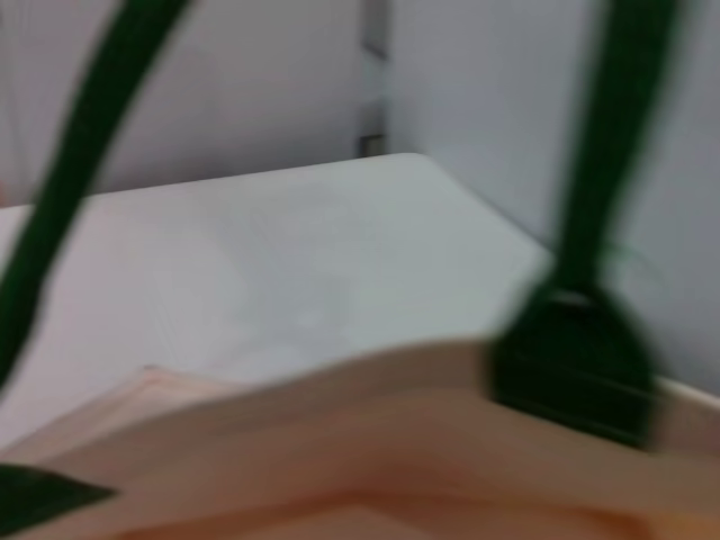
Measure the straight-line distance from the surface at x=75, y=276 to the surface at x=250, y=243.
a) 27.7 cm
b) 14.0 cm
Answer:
b)
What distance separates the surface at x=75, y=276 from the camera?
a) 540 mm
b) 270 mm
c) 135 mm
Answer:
a)
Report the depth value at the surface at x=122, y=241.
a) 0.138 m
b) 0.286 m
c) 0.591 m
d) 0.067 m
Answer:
c)
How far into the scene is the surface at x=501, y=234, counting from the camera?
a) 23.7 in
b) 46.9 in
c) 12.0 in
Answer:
a)
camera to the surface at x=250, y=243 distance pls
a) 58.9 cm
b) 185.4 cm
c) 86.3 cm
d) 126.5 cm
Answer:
a)
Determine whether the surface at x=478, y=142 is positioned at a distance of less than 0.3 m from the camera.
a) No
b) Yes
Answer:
a)
